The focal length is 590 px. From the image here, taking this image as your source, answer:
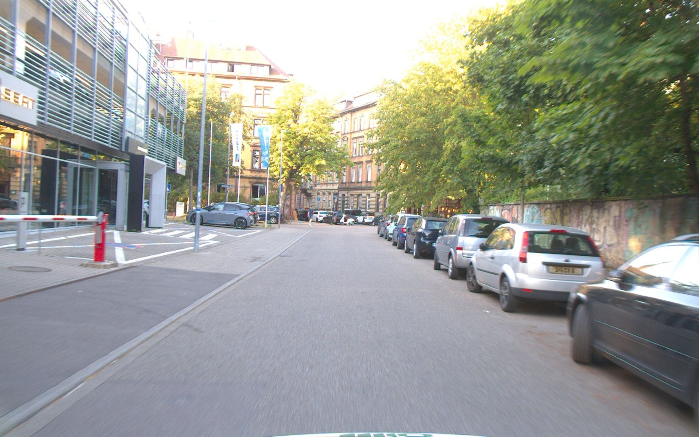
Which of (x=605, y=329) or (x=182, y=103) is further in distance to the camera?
(x=182, y=103)

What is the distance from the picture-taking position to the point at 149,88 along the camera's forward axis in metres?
29.8

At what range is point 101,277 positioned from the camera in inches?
455

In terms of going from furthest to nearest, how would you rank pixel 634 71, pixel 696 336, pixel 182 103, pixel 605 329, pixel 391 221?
pixel 182 103, pixel 391 221, pixel 634 71, pixel 605 329, pixel 696 336

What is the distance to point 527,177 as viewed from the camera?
1905cm

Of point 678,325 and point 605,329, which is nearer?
point 678,325

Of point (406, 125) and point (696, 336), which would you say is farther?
point (406, 125)

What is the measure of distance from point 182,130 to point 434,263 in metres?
27.9

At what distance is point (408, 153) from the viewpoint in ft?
105

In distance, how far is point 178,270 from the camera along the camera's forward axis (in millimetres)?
13660

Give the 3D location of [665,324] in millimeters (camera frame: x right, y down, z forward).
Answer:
(2593, 875, 4916)

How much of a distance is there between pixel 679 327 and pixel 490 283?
658 cm

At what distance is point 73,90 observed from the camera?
19.3 metres

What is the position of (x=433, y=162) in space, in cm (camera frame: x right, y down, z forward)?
(431, -276, 3217)

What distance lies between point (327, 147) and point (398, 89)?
2388cm

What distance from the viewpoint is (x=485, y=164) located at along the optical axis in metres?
20.7

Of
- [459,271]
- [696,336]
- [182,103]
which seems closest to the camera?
[696,336]

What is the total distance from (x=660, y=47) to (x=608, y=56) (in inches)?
34.4

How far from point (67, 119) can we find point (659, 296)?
20982mm

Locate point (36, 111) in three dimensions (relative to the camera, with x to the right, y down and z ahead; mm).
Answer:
(-8767, -2714, 16144)

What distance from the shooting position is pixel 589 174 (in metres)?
13.0

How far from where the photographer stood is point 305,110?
55.2m

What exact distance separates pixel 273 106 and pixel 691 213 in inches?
2334
